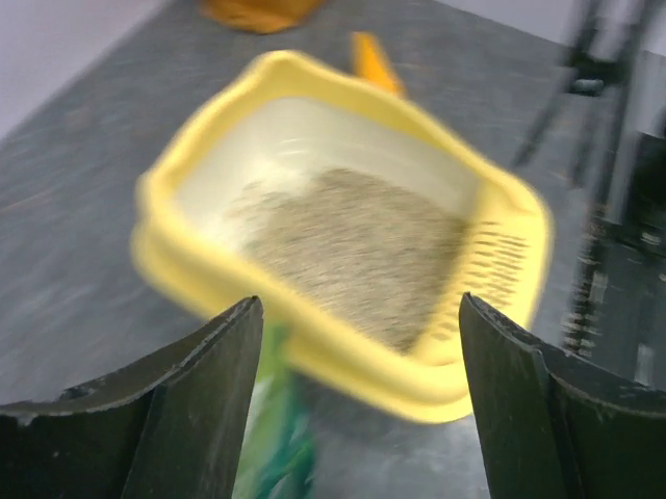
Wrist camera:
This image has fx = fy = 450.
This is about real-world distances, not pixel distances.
The direct distance between point <170, 138> and point <108, 145> works out to 73 mm.
When point <200, 78> and point <538, 271> are compared by camera distance, the farther is point <200, 78>.
The difference in camera distance, point <170, 138> minus point <469, 257>, is 165 mm.
For point <269, 310> versus point <108, 145>, closer to the camera is point <269, 310>.
distance from point <538, 271> to point <424, 95> is roughly 342 mm
